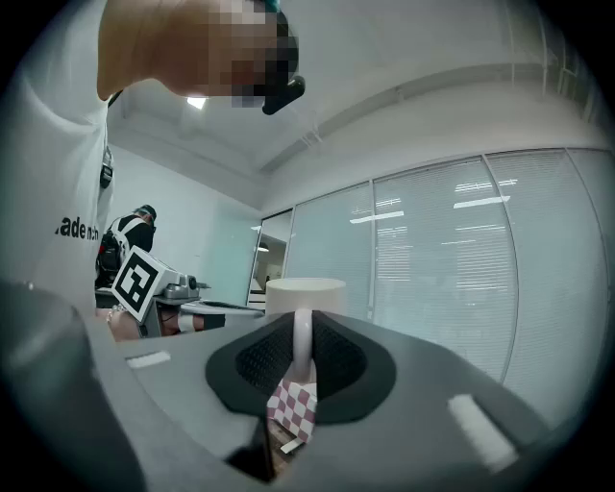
distance the surface at x=214, y=267 to the surface at x=309, y=269: 1.96 m
straight-line distance the surface at x=333, y=142 to the surface at x=341, y=156: 0.46 m
camera-to-surface at x=341, y=156 distance: 1.95 m
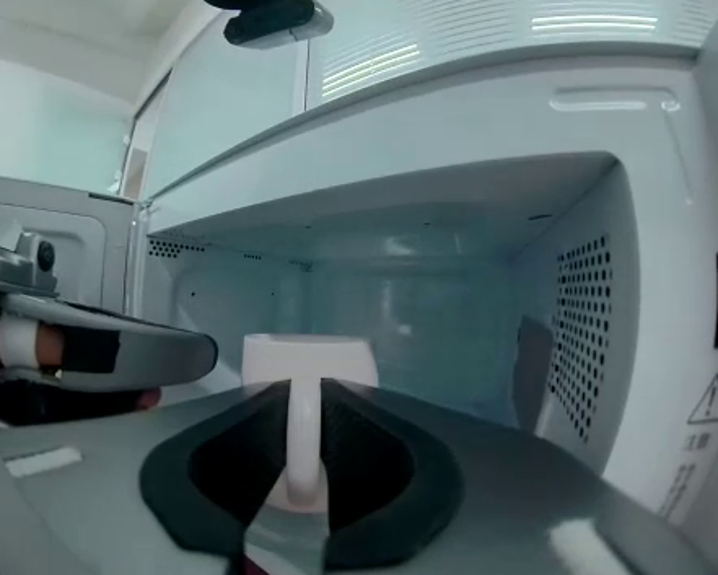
distance the surface at x=160, y=166 to the surface at x=251, y=70: 0.80 m
straight-line distance the surface at x=165, y=126 to the surface at x=230, y=121: 0.87 m
camera-to-surface at x=251, y=70 distance: 0.61 m
